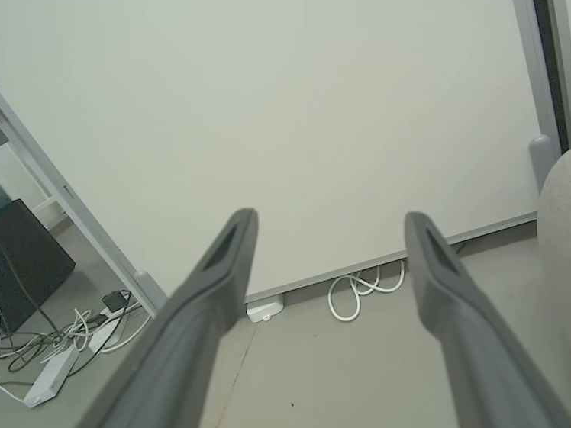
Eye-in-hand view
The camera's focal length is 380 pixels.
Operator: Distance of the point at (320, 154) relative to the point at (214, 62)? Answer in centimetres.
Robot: approx. 25.7 centimetres
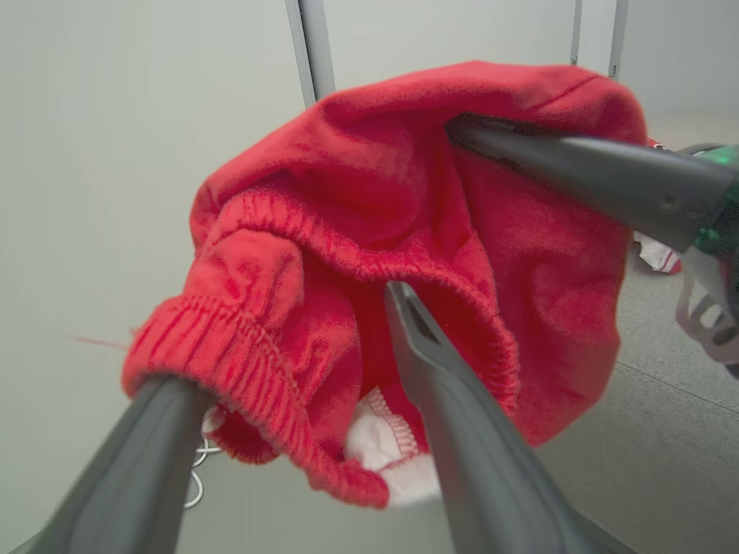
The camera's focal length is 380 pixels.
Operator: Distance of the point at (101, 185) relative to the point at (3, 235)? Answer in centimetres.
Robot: approx. 13.6 centimetres
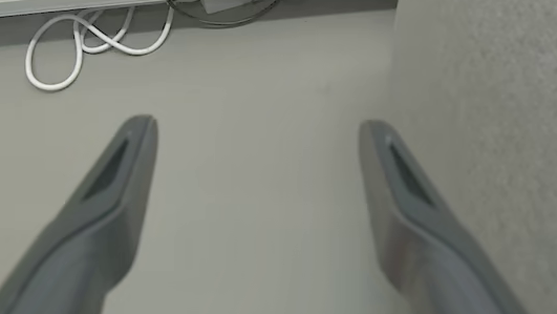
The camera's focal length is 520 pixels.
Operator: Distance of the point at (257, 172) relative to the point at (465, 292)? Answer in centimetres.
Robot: approx. 46.1 centimetres
